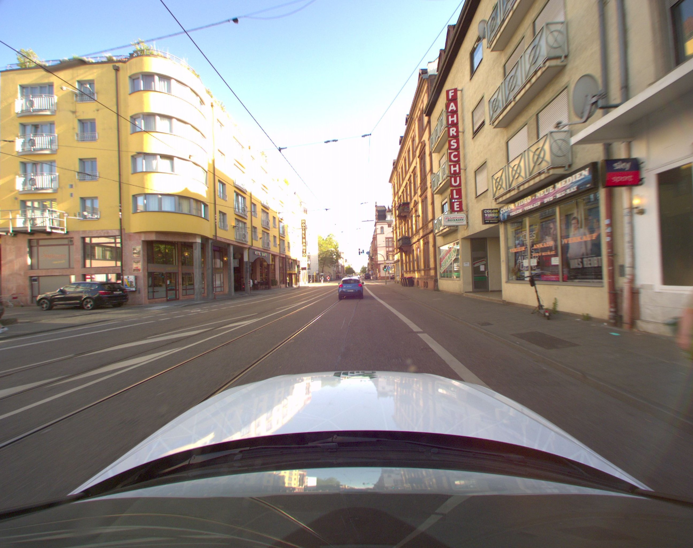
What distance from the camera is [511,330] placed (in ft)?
21.2

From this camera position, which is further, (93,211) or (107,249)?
(107,249)

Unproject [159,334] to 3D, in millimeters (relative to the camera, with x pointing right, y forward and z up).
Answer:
(-6011, 8117, -1928)

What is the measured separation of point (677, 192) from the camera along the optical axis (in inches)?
181

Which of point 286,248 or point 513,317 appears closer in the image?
point 513,317

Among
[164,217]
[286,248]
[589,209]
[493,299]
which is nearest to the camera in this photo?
[589,209]

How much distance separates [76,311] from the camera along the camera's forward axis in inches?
624

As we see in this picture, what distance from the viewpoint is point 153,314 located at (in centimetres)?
1418

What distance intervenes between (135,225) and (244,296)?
34.5 feet

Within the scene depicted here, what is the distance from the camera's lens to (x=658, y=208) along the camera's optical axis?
4.89 metres

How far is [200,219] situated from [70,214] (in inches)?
330

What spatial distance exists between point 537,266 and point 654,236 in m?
4.12

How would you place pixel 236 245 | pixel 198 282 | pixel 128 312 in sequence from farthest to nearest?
pixel 236 245
pixel 198 282
pixel 128 312

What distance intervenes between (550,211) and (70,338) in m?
16.1

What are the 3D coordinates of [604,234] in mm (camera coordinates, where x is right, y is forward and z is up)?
(5720, 5869, 841)

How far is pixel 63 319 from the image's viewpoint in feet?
40.0

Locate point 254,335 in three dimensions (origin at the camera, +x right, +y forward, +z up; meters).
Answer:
(-2.71, 7.24, -1.72)

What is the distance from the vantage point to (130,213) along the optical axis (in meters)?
18.0

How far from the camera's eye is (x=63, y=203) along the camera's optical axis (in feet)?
59.9

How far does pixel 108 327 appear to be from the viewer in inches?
403

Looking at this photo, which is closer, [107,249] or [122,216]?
[122,216]

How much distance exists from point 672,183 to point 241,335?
969 centimetres

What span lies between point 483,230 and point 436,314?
5.05 m
